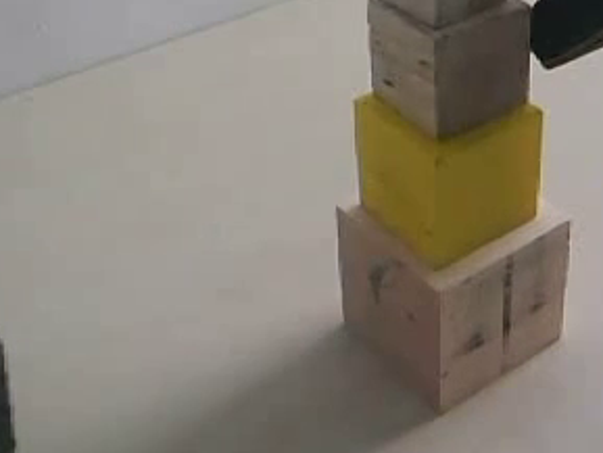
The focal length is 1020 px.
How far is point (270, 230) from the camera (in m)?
0.59
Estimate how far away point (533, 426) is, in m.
0.47
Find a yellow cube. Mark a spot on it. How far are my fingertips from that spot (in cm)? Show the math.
Where the fingertips would meet: pixel (410, 415), depth ≈ 12.0 cm
Yellow cube: pixel (449, 197), depth ≈ 42.8 cm
Forward = object depth − fingertip depth = 42.8 − 12.0 = 30.8 cm
Right of the fingertips ≈ 2.1 cm
Down from the fingertips ≈ -0.9 cm
Total distance = √(forward² + right² + down²) = √(30.8² + 2.1² + (-0.9)²) = 30.9 cm
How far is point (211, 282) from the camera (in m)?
0.56
